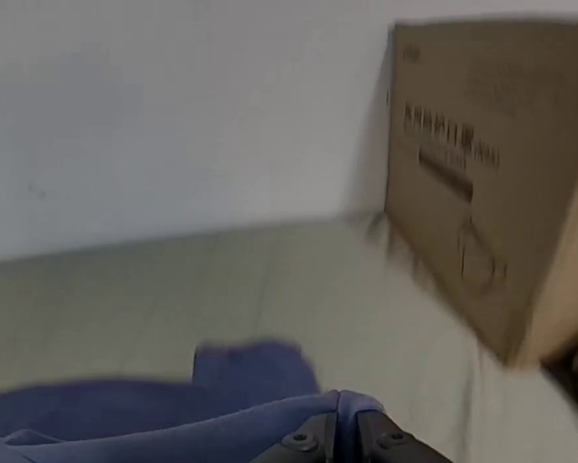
Q1. Tell me whether the spot at pixel (36,131) is closer to the camera than the spot at pixel (439,109). Reply YES or NO.
A1. NO.

Q2. Need depth of the spot at pixel (490,355) from the camera.
A2. 19.3 inches.

Q3. Find the distance between the spot at pixel (459,272) and the camera.
A3. 23.6 inches.

Q4. So how far away from us is the spot at pixel (169,188) in this picture?
A4. 35.0 inches.

Q5. please estimate depth for the spot at pixel (376,282)
A5. 27.0 inches.

Q6. Looking at this photo, what's the depth of the spot at pixel (499,390)?
A6. 16.8 inches.

